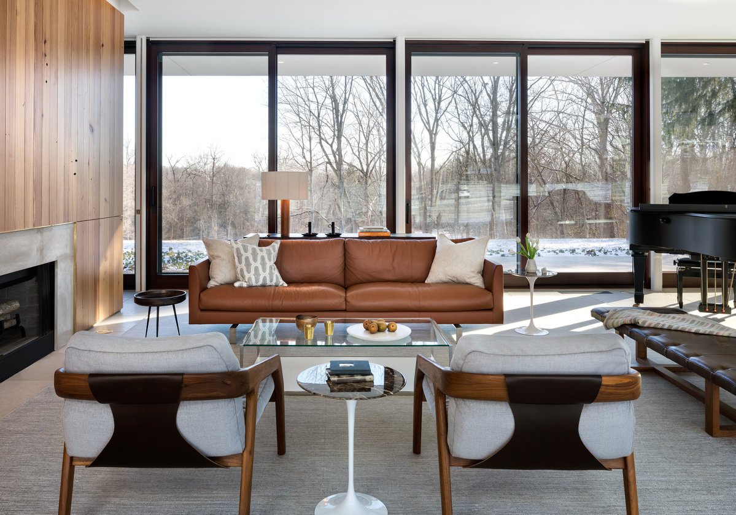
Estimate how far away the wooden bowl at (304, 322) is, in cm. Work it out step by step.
Edge pixels: (295, 322), (317, 322)
Actual span: about 12.8 cm
Span in the image = 317 - 295 = 22 px
Focal length: about 600 px
Distance = focal length * actual span / span in the image = 600 * 12.8 / 22 = 349.1 cm
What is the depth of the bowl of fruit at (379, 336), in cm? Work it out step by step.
Edge pixels: (347, 333), (411, 331)
Actual span: about 34.9 cm
Span in the image = sqrt((411 - 347)^2 + (333 - 331)^2) = 64 px
Distance = focal length * actual span / span in the image = 600 * 34.9 / 64 = 327.2 cm
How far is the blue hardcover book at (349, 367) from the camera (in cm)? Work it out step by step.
Edge pixels: (328, 367), (370, 367)
Actual span: about 17.5 cm
Span in the image = 370 - 328 = 42 px
Distance = focal length * actual span / span in the image = 600 * 17.5 / 42 = 250.0 cm
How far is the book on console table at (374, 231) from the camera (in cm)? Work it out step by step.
Edge pixels: (357, 231), (390, 231)
Actual span: about 34.0 cm
Span in the image = 390 - 357 = 33 px
Distance = focal length * actual span / span in the image = 600 * 34.0 / 33 = 618.2 cm
